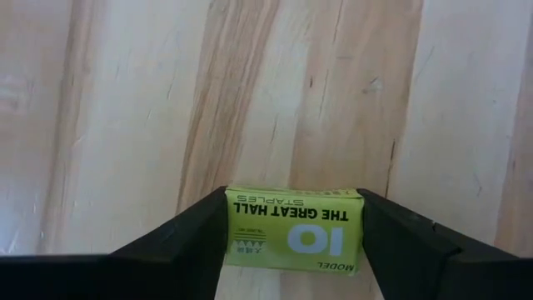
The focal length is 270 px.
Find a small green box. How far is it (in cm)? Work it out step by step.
Pixel: (296, 227)
Endpoints: (229, 229), (361, 232)
Span in pixels = √((361 - 229)² + (232 - 229)²) = 132 px
Physical span ≈ 4.5 cm
Depth = focal length × physical span / span in pixels = 270 × 4.5 / 132 = 9.2 cm
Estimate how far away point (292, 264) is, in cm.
9.2
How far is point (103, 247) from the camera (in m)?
0.109
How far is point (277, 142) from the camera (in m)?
0.108
